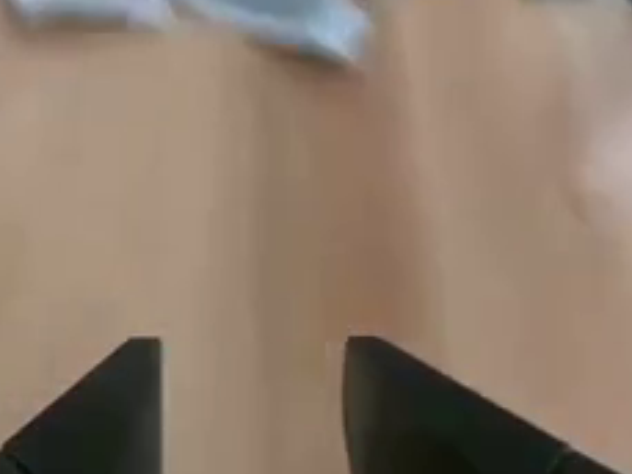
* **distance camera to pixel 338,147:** 0.179 metres
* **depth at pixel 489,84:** 0.212 metres
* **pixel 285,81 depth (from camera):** 0.186 metres
